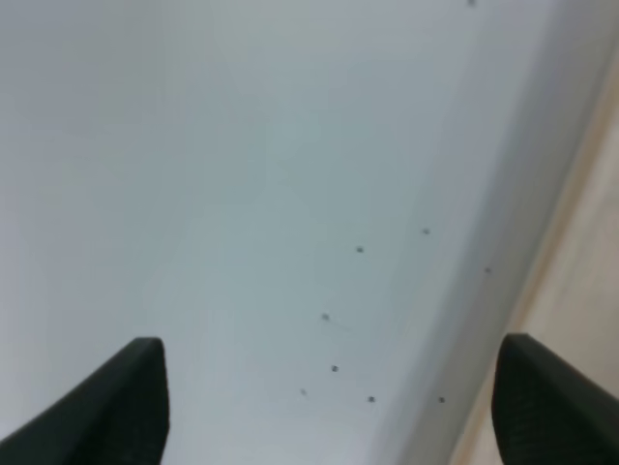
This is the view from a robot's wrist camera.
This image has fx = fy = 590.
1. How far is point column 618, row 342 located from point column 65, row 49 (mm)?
283 millimeters
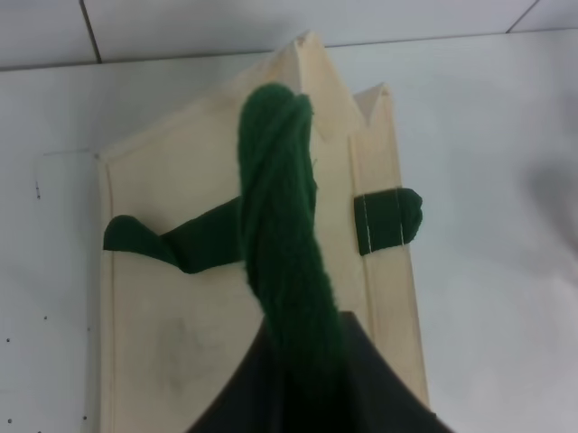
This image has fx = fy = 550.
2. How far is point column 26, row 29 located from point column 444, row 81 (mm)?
378 millimeters
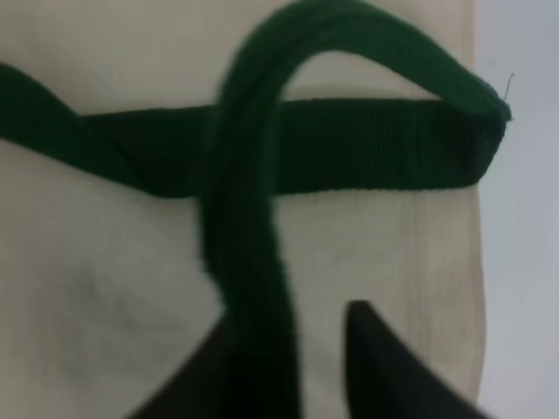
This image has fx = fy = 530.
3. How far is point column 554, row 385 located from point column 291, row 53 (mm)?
275 millimeters
